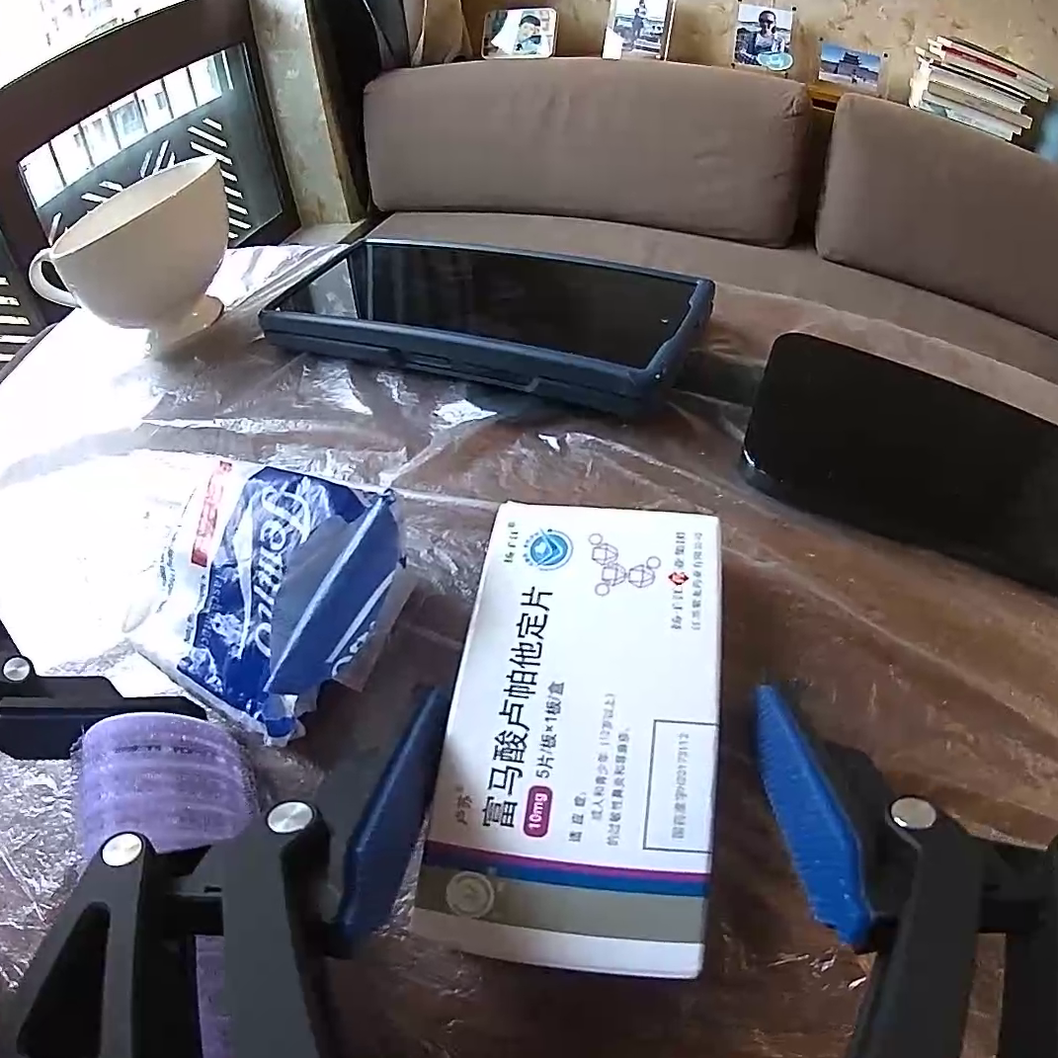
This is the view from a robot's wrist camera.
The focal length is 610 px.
- Does the width of the small white box at pixel [574, 792] exceed 30 millimetres? Yes or no?
- Yes
